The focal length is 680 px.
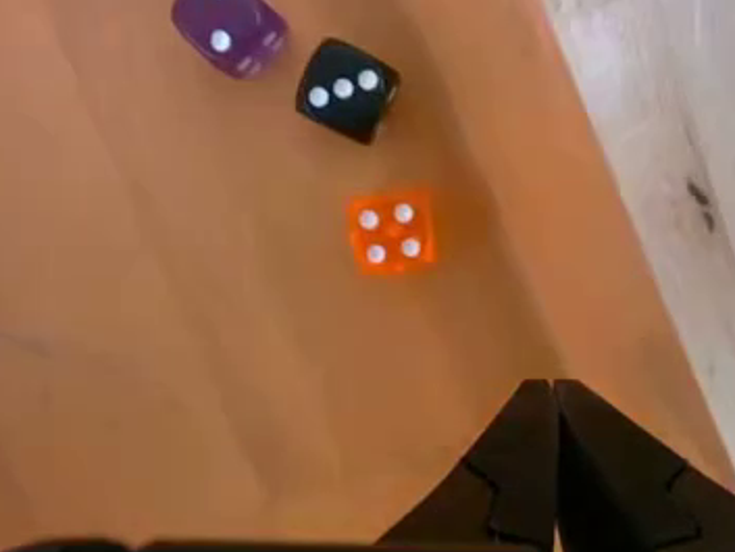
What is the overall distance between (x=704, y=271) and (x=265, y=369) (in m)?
0.090

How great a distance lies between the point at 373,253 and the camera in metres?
0.124

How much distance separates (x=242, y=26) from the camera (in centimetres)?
12.3

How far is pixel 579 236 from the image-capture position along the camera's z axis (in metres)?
0.128

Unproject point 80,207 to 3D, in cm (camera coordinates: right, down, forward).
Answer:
(-5.3, -1.3, 13.8)

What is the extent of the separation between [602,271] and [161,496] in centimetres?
10.0

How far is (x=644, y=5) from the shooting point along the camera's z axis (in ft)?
0.395

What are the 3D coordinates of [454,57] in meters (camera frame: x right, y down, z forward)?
(0.017, -0.041, 0.126)

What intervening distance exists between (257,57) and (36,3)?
1.60 inches

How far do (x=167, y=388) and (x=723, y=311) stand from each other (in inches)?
4.42

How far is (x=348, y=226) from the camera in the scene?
0.428ft

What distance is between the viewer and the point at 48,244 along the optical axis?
0.139 m

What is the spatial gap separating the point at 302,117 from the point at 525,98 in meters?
0.042

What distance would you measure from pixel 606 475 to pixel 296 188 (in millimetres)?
84

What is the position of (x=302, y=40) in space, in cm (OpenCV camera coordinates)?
(-1.1, -4.3, 12.8)

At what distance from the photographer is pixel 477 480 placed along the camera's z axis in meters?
0.068

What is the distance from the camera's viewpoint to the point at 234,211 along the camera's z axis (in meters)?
0.135

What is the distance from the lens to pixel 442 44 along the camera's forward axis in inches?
4.96
